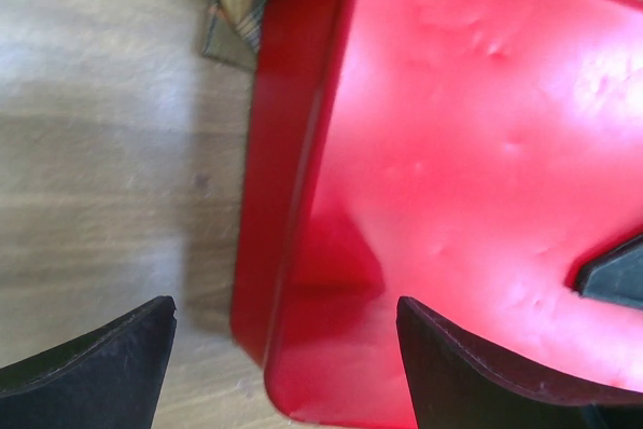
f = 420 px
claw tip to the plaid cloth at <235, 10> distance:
12.0 cm
